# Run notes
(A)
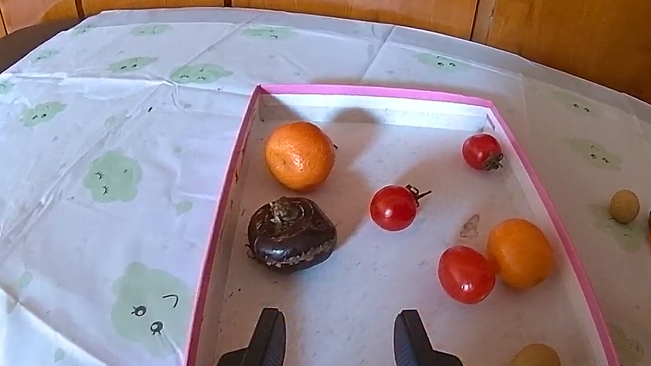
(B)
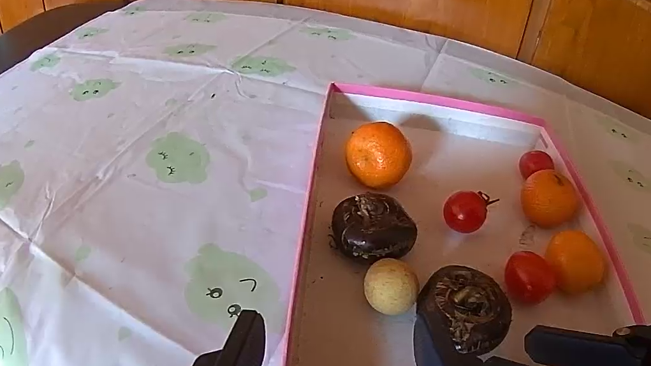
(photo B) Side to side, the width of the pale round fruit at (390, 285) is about 0.03 m.
